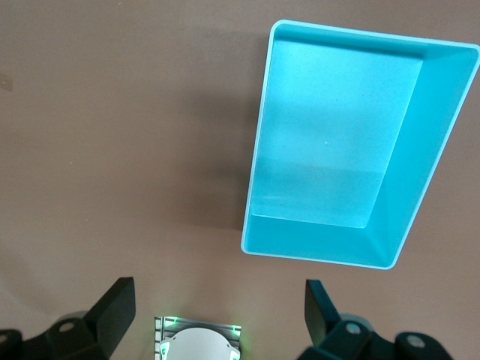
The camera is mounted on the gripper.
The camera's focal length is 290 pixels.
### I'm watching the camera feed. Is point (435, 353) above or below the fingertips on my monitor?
below

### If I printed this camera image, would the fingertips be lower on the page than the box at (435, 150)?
yes

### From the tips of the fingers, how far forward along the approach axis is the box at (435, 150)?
0.228 m

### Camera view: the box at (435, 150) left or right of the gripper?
right

